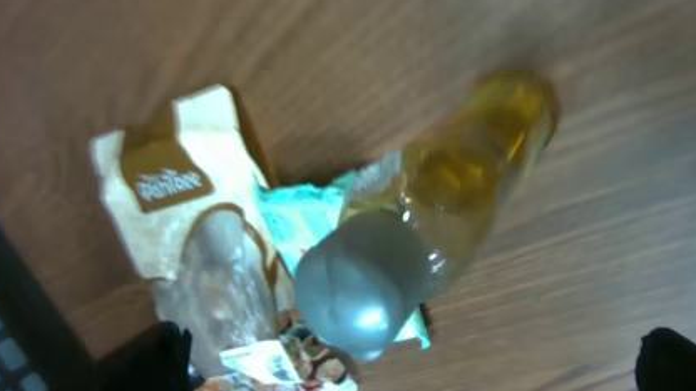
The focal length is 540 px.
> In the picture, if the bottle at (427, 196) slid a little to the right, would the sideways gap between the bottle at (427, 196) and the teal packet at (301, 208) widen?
yes
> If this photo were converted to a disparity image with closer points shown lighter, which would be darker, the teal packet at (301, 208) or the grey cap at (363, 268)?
the teal packet
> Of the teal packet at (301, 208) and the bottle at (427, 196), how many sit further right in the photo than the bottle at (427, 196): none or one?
none
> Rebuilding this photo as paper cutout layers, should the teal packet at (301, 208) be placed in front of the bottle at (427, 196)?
no
